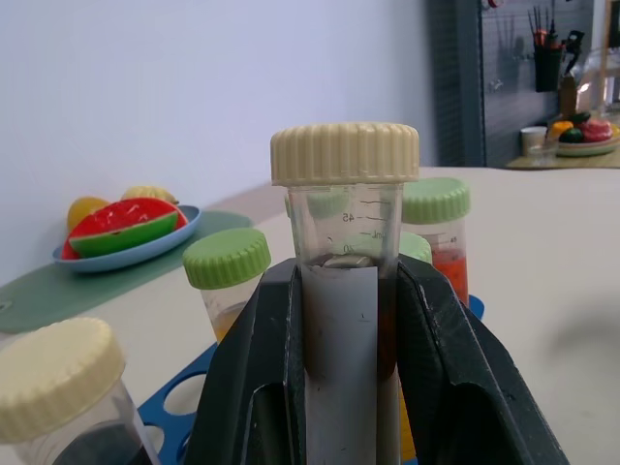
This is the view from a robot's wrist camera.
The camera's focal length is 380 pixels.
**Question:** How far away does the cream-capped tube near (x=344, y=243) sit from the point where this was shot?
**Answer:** 7.9 centimeters

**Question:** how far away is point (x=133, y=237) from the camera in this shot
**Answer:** 46.5 centimeters

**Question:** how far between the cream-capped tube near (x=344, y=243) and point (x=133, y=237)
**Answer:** 44.7 centimeters

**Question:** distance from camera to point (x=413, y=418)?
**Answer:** 7.2 centimeters

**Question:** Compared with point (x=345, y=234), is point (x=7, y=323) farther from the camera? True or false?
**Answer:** true

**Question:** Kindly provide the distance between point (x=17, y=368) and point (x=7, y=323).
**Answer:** 42.3 centimeters

